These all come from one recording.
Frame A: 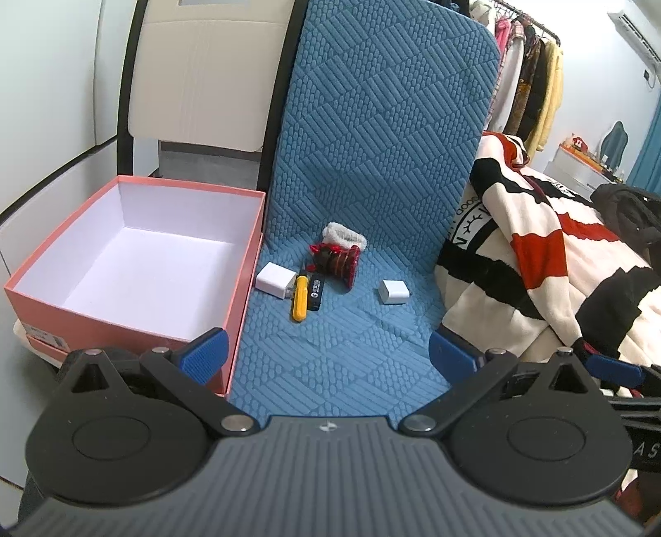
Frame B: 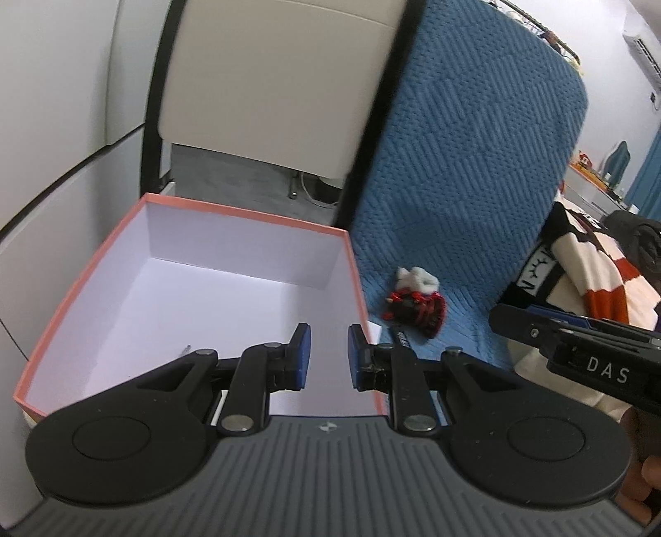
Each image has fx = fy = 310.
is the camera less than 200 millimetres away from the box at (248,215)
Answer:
Nope
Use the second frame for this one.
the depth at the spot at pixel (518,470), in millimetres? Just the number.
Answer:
40
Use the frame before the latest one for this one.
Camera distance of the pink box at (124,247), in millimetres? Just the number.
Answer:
499
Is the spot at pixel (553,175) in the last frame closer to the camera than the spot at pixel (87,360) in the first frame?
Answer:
Nope
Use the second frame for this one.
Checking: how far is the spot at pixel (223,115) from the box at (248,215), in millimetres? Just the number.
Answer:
150
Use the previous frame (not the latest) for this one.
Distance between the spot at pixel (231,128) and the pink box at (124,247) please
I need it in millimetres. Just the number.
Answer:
302
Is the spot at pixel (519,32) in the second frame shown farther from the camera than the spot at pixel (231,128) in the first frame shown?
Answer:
Nope
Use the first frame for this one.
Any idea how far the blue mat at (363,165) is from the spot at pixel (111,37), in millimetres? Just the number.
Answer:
666
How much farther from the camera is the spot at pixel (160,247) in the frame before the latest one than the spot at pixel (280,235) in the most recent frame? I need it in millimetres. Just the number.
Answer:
83
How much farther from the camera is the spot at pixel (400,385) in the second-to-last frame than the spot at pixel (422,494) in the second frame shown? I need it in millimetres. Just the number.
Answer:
364
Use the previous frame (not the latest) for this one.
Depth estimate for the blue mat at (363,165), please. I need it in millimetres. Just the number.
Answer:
523
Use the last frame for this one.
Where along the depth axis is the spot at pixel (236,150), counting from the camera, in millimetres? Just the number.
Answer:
411
